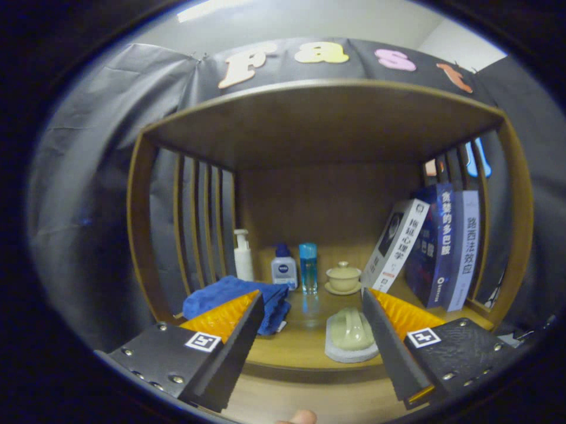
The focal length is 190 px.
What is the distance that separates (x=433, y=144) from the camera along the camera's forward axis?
28.4 centimetres

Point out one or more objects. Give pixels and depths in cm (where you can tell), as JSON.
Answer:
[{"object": "wooden countertop", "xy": [298, 347], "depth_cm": 21.7}, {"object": "folded blue cloth", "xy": [229, 294], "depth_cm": 31.5}, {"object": "white pump bottle", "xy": [243, 257], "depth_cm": 45.2}, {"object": "clear blue bottle", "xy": [309, 266]}, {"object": "small blue-capped bottle", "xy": [283, 268], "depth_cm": 44.6}, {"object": "saucer", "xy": [344, 293], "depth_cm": 37.3}]

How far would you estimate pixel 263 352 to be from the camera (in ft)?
0.680

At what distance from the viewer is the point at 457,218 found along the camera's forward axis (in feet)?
0.716

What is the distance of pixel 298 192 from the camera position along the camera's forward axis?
20.35 inches

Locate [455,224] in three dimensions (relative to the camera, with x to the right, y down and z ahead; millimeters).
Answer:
(281, 21, 224)

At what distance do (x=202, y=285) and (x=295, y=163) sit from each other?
0.399 meters

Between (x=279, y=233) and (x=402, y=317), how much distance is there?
0.453 m

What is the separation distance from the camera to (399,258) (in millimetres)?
290

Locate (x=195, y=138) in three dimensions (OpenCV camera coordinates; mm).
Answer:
(-159, -147, 293)

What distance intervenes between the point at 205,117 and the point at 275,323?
0.374m

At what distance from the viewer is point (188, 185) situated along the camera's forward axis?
0.639 m

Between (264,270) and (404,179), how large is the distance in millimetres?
495

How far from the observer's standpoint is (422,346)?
0.143 feet

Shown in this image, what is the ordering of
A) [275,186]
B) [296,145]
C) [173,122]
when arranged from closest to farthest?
[173,122] → [296,145] → [275,186]

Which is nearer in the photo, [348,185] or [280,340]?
[280,340]

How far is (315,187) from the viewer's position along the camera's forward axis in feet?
1.660

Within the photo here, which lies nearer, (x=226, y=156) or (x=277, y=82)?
(x=226, y=156)
